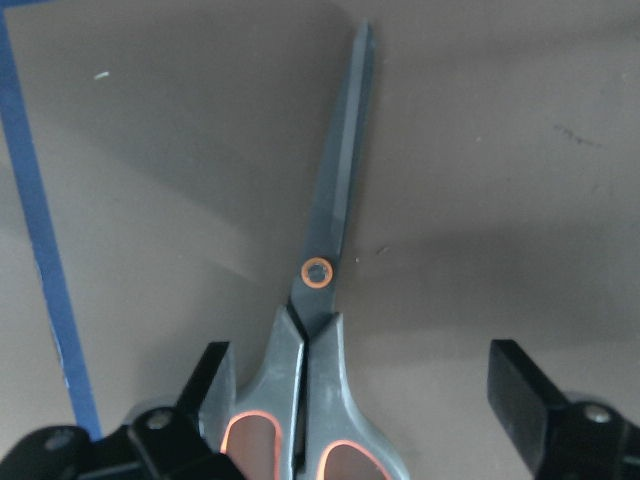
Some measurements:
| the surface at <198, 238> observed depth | 6.5 inches. |
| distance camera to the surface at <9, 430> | 7.4 inches. |
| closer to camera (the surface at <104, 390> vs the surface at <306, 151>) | The surface at <306, 151>. |
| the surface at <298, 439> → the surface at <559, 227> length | 4.7 inches. |
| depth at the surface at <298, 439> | 6.8 inches. |
